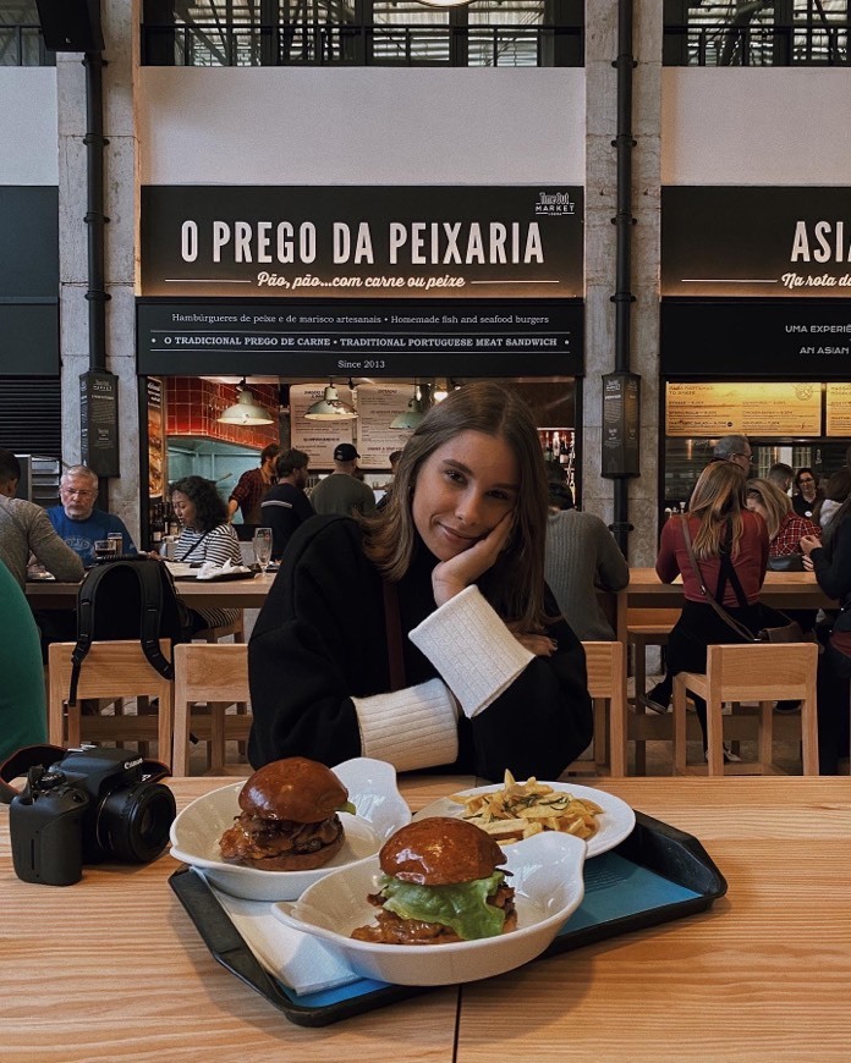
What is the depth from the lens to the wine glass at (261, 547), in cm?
510.2
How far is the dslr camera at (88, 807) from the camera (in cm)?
117.8
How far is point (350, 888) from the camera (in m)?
0.904
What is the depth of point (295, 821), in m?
1.082
